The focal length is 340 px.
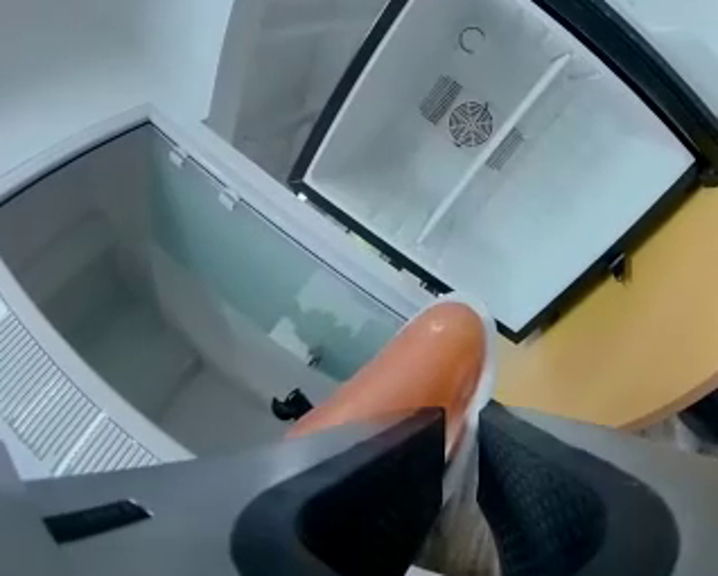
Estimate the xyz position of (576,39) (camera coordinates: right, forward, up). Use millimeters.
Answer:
(237, 275, 291)

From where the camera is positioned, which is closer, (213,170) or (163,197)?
(213,170)

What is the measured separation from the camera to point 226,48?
1327 mm

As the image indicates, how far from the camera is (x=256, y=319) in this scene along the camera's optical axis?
7.296 ft

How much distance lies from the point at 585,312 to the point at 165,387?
12.299ft

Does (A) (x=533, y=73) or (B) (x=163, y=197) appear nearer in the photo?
(A) (x=533, y=73)

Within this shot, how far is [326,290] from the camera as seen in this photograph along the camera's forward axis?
1734 mm

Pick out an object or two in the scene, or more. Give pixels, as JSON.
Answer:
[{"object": "sausage", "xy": [400, 367]}]

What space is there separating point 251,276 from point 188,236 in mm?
461

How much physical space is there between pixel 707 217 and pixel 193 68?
1929 millimetres

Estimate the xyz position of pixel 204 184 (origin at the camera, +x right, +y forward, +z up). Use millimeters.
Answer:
(-762, 1626, 473)

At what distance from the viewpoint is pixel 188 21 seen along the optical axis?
1.270m

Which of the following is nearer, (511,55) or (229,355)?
(511,55)

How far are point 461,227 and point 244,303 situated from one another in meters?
1.764

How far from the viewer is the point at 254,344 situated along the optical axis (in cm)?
246.2

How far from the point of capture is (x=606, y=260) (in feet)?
1.316

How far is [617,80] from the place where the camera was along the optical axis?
276mm

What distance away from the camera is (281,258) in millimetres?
1729
